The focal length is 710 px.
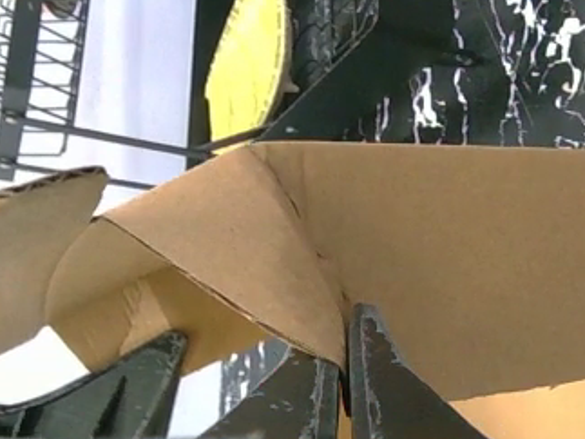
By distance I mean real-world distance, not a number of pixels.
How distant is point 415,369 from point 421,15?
28.7 cm

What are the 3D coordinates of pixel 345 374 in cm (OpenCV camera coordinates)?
(0.9, 2.5, 11.4)

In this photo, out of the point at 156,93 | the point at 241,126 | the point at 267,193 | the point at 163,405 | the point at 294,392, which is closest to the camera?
the point at 294,392

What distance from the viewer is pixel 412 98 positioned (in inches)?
19.11

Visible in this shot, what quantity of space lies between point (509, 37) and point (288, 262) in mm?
313

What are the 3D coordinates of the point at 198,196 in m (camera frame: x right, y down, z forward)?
(-0.017, -0.004, 0.132)

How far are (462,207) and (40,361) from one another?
0.68 metres

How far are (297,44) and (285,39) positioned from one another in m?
0.13

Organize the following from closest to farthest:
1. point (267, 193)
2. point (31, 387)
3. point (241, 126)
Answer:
1. point (267, 193)
2. point (241, 126)
3. point (31, 387)

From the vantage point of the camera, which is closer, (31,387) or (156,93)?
(31,387)

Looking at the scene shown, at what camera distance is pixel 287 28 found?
567 mm

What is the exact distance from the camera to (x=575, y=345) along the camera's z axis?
16.3 centimetres

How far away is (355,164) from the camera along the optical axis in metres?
0.14

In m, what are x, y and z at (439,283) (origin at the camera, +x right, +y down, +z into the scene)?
(0.031, 0.014, 0.149)

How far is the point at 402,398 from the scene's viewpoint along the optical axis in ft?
0.31

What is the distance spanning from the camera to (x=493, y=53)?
40.6 cm

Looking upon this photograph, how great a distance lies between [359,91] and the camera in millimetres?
454

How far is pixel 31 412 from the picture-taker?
1.153 feet

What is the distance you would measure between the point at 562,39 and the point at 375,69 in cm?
11.4

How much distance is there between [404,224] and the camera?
0.15m

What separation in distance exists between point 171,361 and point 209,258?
0.812 ft

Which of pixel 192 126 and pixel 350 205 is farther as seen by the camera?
pixel 192 126

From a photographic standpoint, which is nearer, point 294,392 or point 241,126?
point 294,392
